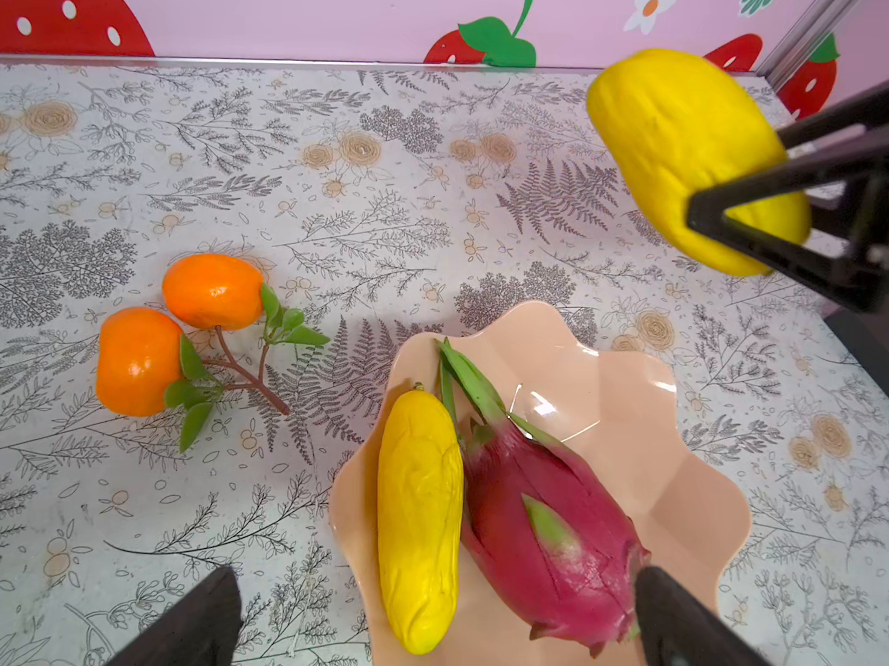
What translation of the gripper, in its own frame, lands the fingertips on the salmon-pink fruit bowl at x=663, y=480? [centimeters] Right: 15.4 cm, down: 10.9 cm and forward: 14.9 cm
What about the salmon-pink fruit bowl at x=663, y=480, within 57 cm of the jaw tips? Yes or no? Yes
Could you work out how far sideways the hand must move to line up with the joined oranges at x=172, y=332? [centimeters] Left: 16.3 cm
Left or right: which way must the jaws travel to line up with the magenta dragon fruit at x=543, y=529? Right
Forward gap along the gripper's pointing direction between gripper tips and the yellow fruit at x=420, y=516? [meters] 0.084 m
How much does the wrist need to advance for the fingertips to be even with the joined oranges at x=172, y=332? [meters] 0.169 m
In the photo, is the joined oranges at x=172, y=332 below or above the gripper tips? Above
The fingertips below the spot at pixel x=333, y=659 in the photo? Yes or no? No
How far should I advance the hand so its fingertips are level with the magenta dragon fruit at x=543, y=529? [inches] 3.3 in
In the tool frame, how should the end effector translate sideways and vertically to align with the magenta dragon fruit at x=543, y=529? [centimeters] Right: 5.2 cm and down: 7.7 cm
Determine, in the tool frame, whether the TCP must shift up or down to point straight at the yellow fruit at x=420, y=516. Down
